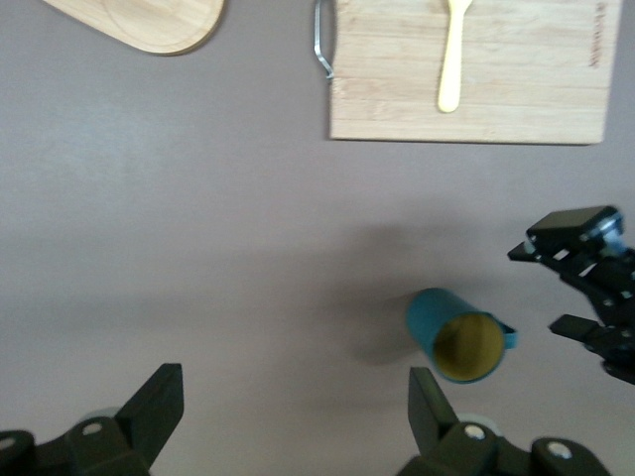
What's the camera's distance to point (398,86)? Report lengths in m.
0.427m
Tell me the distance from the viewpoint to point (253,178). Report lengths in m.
0.446m
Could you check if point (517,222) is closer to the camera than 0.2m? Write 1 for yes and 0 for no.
0
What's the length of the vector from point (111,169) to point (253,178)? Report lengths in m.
0.159m
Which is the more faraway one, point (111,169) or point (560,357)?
point (560,357)
